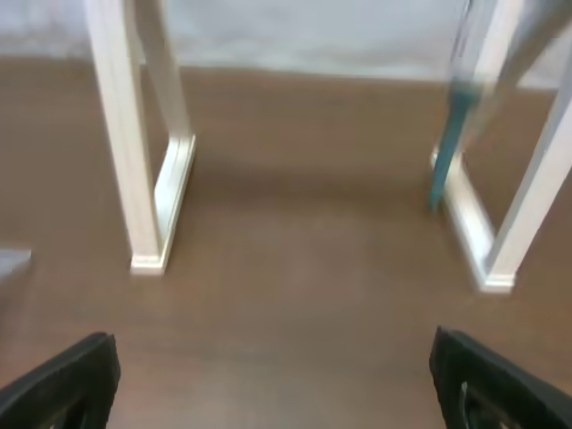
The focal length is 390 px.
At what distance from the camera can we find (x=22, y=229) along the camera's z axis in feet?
1.117

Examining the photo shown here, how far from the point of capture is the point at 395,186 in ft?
1.348

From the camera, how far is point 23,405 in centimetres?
6.3

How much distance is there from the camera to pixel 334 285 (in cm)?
32.4

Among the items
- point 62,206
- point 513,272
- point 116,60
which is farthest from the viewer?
point 62,206

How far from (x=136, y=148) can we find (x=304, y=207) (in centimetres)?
17.6

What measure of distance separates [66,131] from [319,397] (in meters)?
0.391

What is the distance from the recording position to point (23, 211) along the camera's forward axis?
35.4cm

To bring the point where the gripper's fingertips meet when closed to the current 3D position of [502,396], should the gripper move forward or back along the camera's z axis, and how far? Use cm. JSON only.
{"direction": "back", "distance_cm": 2.7}

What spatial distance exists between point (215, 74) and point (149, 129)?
5.76 inches

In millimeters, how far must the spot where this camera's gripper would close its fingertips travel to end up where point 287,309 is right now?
211

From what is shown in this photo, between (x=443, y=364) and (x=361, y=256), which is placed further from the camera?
(x=361, y=256)

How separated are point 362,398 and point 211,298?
0.133m

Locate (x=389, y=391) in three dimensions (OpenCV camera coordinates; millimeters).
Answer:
(71, 122, 268)

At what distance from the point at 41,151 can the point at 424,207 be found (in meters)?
0.407

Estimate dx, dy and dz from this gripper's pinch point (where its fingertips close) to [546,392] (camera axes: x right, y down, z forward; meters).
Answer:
(0.046, -0.001, -0.032)

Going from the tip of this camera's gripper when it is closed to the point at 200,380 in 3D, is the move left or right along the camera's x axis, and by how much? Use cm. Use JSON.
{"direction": "left", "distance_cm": 5.6}

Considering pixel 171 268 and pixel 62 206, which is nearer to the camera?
pixel 171 268

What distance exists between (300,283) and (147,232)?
129 millimetres

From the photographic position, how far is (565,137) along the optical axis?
0.820 ft

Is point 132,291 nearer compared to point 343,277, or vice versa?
point 132,291

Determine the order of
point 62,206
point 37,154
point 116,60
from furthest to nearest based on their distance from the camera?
point 37,154 > point 62,206 > point 116,60

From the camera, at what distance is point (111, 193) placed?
37.7 cm

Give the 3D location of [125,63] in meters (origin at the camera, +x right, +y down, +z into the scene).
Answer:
(-0.094, -0.088, 0.226)

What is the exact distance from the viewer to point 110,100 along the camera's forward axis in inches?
9.38

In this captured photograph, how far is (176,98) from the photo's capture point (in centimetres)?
35.9

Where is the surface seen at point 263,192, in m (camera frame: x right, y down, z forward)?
(-0.022, -0.022, 0.393)
